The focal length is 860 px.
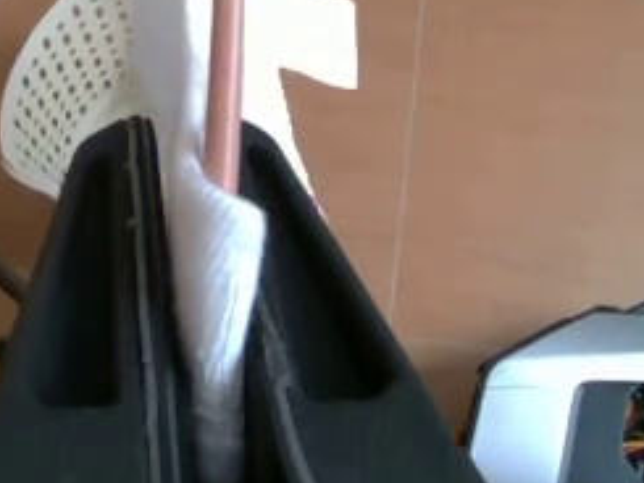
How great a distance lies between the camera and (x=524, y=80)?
57.16 inches

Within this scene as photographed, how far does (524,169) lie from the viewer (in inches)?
55.10

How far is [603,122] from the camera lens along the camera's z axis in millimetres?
1418

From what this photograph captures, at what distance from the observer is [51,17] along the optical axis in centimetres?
117.6

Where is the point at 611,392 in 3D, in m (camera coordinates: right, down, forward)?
(0.319, 0.171, 1.099)

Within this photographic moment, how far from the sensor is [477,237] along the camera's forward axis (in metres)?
1.369

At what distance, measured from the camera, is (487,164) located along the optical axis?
4.617ft

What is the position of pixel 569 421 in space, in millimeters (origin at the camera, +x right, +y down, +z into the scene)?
(267, 201, 1072)

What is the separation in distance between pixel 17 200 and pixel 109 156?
1.373 metres

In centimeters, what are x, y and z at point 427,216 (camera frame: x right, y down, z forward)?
(15.1, -4.0, 138.6)

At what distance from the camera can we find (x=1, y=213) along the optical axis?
4.570ft

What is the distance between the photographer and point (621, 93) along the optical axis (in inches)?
56.35

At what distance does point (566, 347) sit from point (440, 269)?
0.304m

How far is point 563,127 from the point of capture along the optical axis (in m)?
1.419
